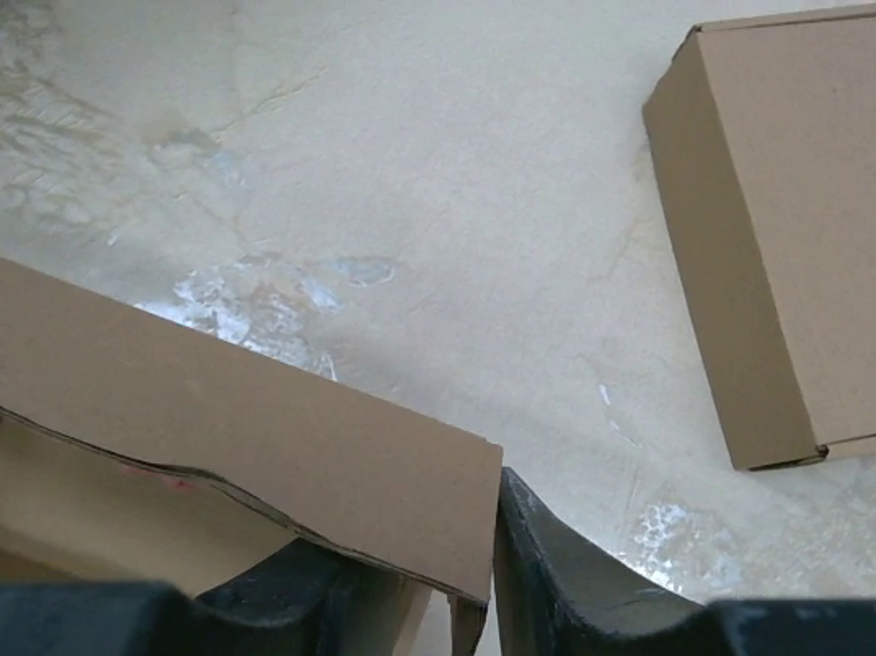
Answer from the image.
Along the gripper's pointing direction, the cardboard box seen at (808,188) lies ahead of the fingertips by 14.0 cm.
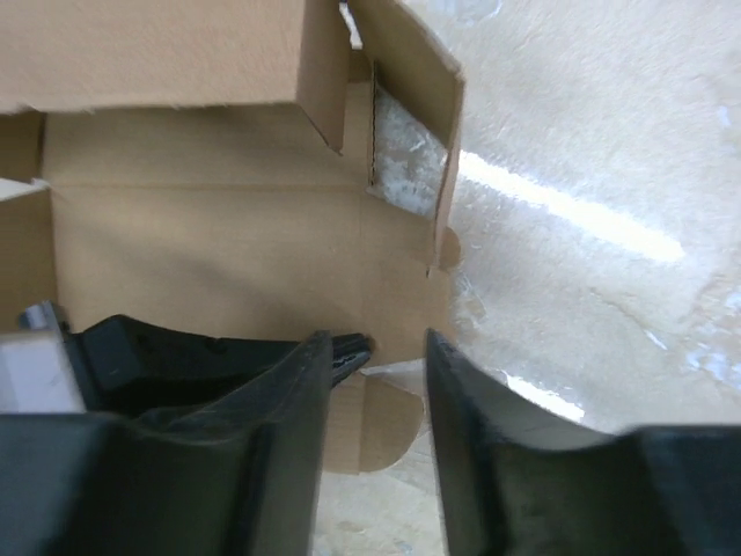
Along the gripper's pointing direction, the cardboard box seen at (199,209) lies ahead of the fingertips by 9.5 cm.
